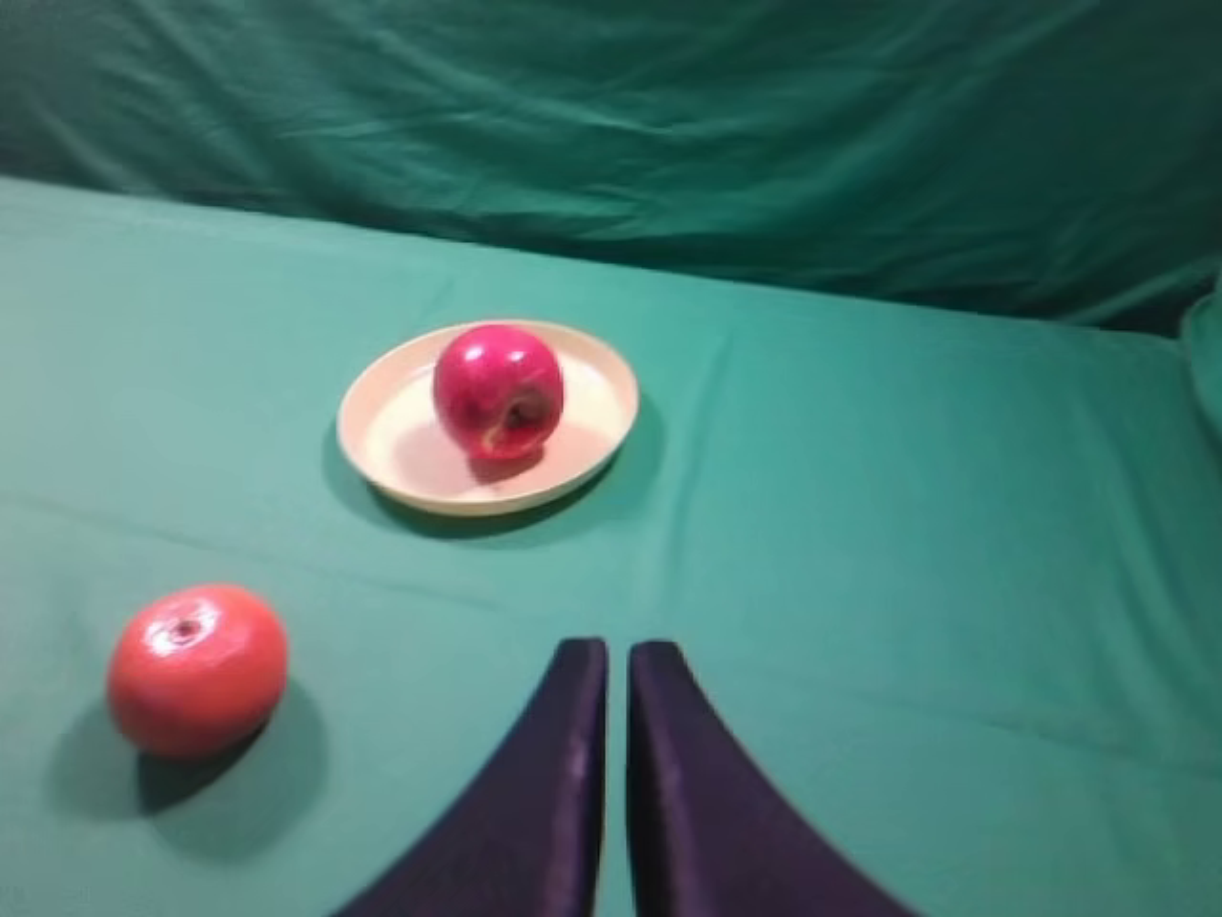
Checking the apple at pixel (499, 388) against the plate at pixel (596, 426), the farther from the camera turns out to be the plate.
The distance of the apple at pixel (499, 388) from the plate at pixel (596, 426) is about 4 inches.
